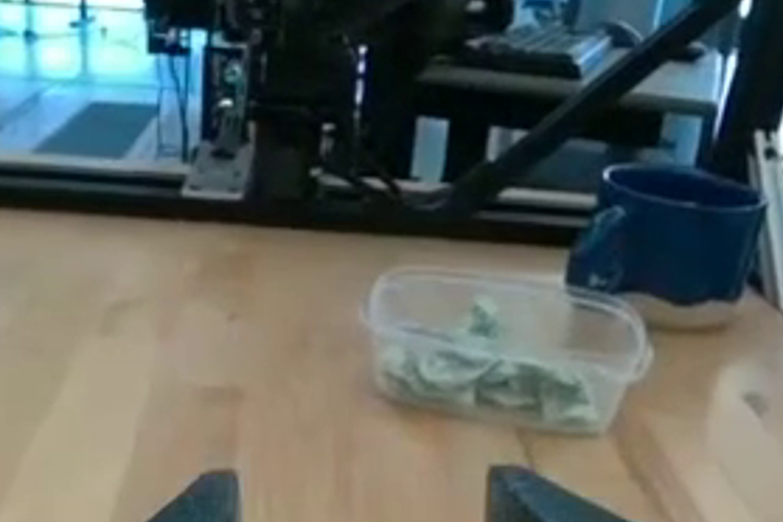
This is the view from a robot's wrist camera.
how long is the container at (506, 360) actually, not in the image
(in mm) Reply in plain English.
At its longest, the container at (506, 360) measures roughly 138 mm.

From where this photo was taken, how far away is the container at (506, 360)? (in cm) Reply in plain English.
The z-distance from the camera to the container at (506, 360) is 45.8 cm.

